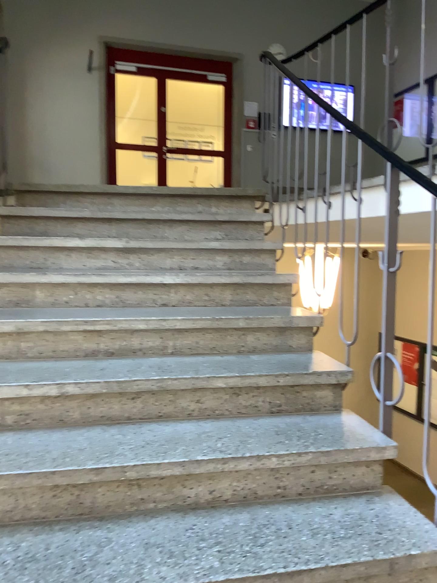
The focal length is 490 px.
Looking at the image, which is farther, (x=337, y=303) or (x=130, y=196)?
(x=130, y=196)

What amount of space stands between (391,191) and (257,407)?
91 centimetres

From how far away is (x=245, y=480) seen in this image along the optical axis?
1.50 meters

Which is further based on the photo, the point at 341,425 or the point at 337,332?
the point at 337,332

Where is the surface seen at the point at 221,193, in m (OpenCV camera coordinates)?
(0.02, -0.61, 3.22)

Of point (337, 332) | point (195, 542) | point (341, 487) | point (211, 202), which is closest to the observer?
point (195, 542)

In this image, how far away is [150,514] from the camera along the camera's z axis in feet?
4.69

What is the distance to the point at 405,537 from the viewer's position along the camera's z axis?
133cm

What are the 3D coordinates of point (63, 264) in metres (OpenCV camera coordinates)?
(-0.77, -0.10, 2.42)

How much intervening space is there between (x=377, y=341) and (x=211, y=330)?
2.22 feet

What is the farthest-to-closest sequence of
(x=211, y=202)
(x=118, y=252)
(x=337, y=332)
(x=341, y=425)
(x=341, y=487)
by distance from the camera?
(x=211, y=202) > (x=118, y=252) > (x=337, y=332) > (x=341, y=425) > (x=341, y=487)

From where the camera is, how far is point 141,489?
1.45m

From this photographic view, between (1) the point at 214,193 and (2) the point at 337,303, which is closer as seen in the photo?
(2) the point at 337,303

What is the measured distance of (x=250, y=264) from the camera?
101 inches

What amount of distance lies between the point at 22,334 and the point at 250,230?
143 cm

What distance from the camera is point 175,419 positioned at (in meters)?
1.73

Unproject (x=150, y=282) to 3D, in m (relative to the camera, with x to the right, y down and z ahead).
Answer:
(-0.32, -0.01, 2.32)

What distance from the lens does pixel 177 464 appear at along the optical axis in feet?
4.70

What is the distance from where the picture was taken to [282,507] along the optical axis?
1.45 meters

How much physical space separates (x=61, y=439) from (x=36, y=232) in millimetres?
1412

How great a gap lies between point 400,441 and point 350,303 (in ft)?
1.73

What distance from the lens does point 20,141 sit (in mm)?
3477

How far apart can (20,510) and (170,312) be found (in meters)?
0.97
